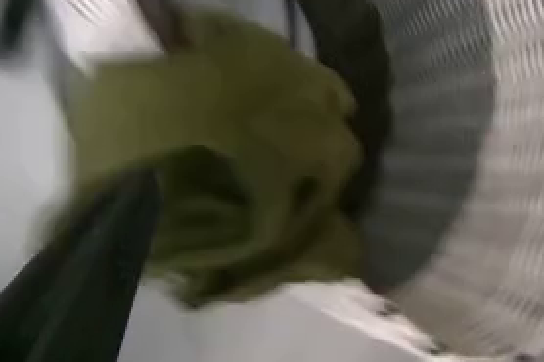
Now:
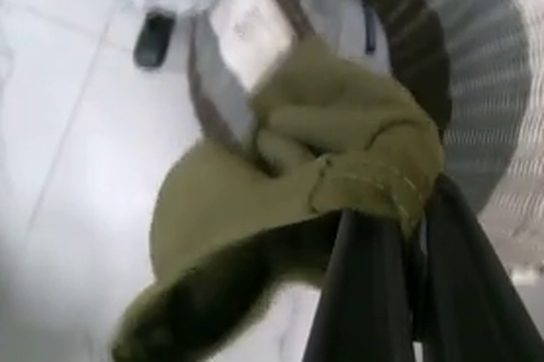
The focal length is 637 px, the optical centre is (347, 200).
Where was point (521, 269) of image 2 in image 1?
[501, 358]
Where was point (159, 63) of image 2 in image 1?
[12, 59]
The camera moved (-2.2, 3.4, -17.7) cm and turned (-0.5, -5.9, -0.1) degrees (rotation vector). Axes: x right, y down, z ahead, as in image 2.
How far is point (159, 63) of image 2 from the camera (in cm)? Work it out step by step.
Match in image 1: (12, 59)
Lens distortion: small
Corrected for the turn = (12, 59) rotated by (0.5, 5.9, 0.1) degrees = (91, 59)
Disparity in x = 91 - 159 = -68 px
Pixels from centre = 91 - 347 = -256 px
Depth = (focal length × move right - pixels from centre × move ahead) / disparity = (637 × (-2.2) - (-256) × (-17.7)) / (-68) = (-1401.4 - 4531.2) / (-68) = -5932.6 / (-68) = 87.2 cm
